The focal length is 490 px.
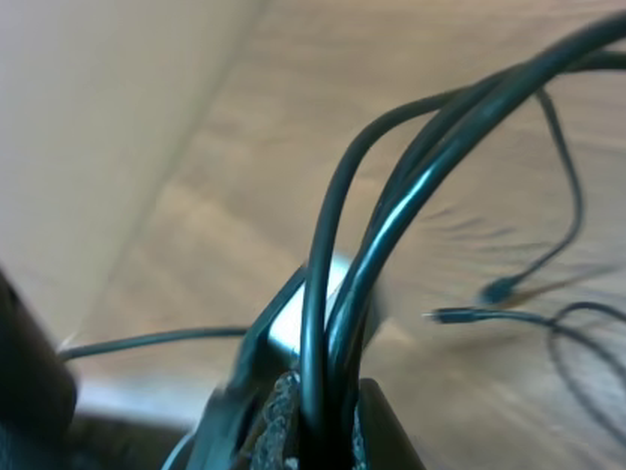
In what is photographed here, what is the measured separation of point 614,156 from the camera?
36.9 cm

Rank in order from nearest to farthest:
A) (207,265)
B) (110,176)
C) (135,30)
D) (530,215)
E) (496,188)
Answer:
(530,215), (496,188), (207,265), (135,30), (110,176)

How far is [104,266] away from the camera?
81.1cm

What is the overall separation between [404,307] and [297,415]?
383mm

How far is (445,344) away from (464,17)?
1.174 ft

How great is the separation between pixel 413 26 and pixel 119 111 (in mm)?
448

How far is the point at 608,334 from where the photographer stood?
1.090 feet

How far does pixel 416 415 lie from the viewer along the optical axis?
404 mm

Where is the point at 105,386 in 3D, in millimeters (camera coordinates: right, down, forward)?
(-295, 216, 719)

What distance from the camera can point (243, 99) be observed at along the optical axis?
0.75 metres

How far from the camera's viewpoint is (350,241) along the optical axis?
514 millimetres

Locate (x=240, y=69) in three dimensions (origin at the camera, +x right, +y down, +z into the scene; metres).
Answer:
(-0.116, -0.269, 0.794)

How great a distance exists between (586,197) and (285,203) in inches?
13.40

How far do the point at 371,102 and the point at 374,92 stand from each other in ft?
0.05

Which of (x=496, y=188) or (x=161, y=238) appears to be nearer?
(x=496, y=188)

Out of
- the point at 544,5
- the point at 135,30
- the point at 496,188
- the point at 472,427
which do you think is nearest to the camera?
the point at 472,427

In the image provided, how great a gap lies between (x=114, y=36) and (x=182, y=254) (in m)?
0.32

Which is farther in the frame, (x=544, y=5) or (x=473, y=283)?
(x=544, y=5)

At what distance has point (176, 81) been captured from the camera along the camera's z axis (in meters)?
0.78

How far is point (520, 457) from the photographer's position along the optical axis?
34.3 centimetres

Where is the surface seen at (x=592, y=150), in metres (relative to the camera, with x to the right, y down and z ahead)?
(0.229, -0.069, 0.383)

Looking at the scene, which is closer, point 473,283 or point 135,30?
point 473,283

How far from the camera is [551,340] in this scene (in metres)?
0.35
